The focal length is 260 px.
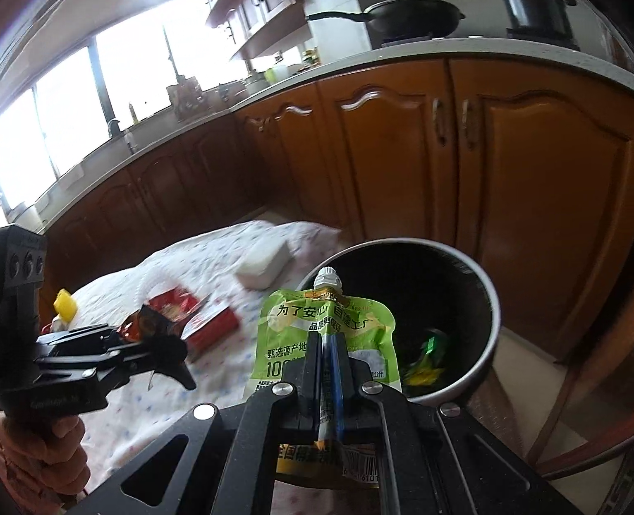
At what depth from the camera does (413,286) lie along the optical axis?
295 mm

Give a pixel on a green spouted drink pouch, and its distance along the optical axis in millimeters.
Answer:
(300, 319), 147 millimeters

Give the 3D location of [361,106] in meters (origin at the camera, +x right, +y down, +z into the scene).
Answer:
(0.119, -0.416, 0.602)

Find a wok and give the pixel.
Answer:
(412, 16)

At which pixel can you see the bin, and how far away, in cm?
[482, 361], 14.5 cm

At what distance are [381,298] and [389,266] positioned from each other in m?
0.042

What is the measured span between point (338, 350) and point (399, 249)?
0.204 m

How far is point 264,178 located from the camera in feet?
4.690

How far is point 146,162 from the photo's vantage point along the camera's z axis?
113.5cm

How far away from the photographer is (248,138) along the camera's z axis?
130.3 cm

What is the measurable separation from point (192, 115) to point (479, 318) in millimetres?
1930

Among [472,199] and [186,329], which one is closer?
[186,329]

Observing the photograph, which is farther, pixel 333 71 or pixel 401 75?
pixel 333 71

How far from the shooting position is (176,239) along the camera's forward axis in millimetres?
1408

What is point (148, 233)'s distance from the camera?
128.8 centimetres

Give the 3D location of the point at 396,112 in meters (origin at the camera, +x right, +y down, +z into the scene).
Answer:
(0.190, -0.357, 0.528)

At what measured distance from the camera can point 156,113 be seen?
1.359m

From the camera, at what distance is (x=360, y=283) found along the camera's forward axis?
0.991 ft

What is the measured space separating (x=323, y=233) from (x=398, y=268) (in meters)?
0.165
